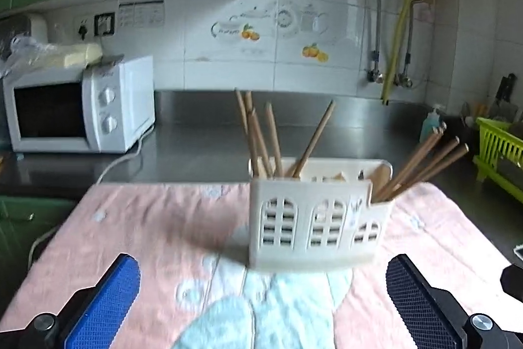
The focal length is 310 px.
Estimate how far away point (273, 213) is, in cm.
37.6
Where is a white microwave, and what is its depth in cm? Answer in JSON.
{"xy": [98, 107], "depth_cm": 72.4}
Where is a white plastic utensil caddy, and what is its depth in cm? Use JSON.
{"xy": [316, 222], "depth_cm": 38.0}
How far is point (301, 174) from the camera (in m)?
0.416
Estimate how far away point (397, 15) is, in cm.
102.4
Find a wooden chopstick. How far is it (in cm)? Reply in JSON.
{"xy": [325, 118], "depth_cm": 40.5}
